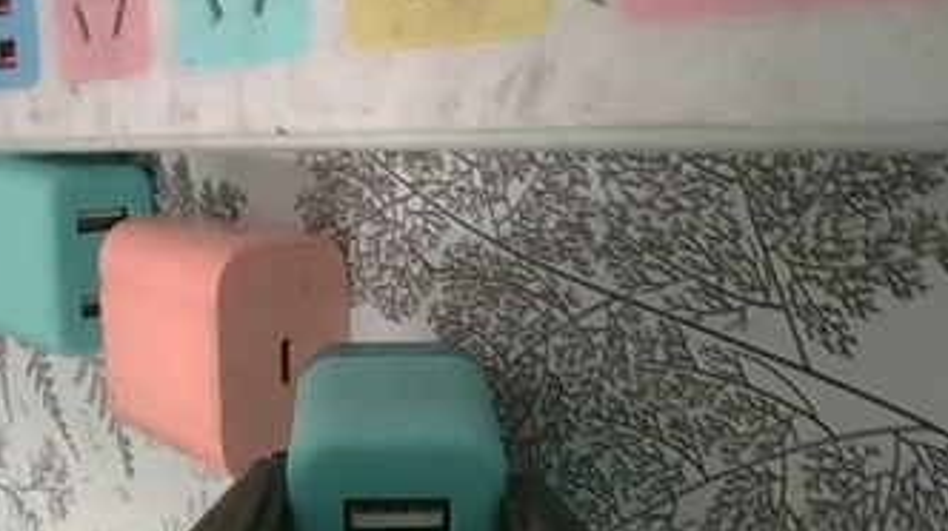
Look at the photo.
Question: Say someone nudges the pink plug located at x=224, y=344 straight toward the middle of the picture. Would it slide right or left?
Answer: right

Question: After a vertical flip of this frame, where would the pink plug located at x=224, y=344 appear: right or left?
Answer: left

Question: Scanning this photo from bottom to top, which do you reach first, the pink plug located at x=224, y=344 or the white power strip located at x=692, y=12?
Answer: the pink plug

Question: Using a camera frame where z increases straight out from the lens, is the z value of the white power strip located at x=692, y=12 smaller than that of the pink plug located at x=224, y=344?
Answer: yes

